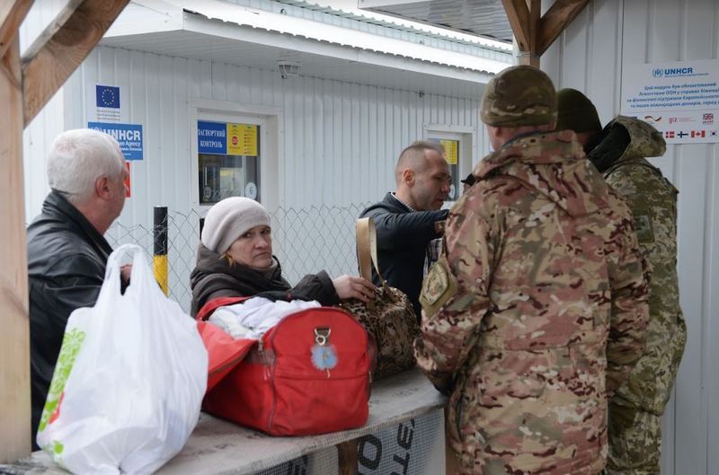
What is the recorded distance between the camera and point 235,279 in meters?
2.82

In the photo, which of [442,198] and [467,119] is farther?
[467,119]

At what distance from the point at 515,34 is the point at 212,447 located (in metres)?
2.89

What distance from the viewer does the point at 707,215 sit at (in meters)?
4.11

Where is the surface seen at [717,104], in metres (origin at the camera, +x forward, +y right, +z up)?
(4.11, 1.83, 0.68)

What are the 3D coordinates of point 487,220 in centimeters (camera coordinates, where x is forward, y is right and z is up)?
(246, 39, 5)

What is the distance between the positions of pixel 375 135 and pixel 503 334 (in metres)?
6.97

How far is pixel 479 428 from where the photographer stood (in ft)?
8.29

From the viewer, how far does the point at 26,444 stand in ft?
7.30

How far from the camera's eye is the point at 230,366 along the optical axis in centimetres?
233

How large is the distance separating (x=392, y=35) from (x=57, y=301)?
258 inches

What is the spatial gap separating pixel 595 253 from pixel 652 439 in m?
1.16

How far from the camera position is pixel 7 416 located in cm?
219

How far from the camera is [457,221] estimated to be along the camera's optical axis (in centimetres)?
250

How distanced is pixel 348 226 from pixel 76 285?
21.1 feet

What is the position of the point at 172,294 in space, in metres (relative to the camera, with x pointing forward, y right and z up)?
(7.06, -1.64, -0.50)

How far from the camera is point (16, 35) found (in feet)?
7.08

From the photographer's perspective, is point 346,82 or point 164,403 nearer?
point 164,403

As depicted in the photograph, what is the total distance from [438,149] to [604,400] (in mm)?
1663

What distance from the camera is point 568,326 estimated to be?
8.16 feet

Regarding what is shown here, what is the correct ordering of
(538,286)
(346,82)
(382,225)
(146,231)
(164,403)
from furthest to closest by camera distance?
(346,82) > (146,231) > (382,225) > (538,286) > (164,403)

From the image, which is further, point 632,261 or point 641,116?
point 641,116

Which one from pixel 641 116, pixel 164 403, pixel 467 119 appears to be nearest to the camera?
pixel 164 403
